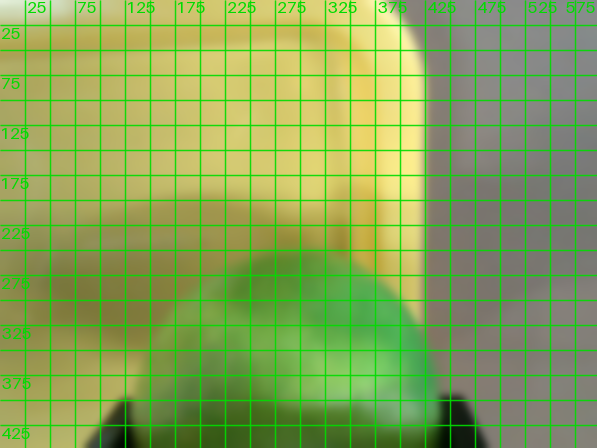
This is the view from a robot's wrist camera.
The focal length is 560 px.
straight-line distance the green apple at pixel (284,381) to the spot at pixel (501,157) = 128 mm
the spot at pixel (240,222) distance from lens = 216 mm
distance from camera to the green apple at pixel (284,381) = 120 mm
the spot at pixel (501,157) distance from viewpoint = 202 mm
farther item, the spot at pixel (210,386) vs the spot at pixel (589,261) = the spot at pixel (589,261)
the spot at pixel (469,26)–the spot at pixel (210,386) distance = 139 mm
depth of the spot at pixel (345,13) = 150 mm
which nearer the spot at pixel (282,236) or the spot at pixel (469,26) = the spot at pixel (469,26)
